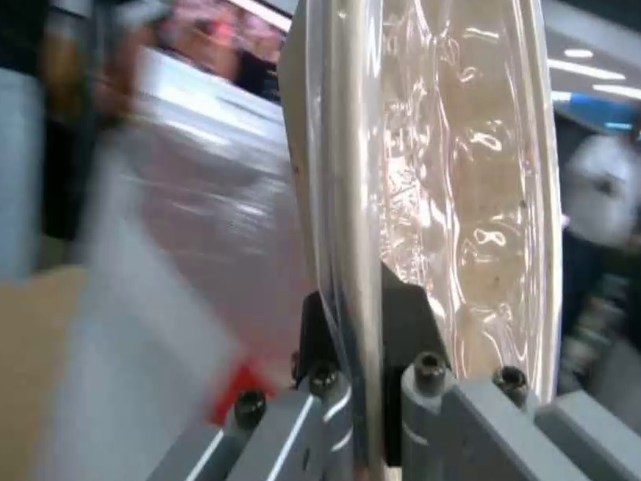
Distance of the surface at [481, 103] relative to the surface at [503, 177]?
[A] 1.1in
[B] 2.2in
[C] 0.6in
[A]

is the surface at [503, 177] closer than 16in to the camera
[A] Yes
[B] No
[A]

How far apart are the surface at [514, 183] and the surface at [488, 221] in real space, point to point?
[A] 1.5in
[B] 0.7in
[B]

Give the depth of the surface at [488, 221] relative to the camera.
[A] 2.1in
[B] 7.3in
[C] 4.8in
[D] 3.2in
[B]

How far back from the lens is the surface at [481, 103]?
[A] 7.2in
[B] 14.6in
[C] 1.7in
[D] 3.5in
[A]

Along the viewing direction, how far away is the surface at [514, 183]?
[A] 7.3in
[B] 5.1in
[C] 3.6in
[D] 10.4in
[A]

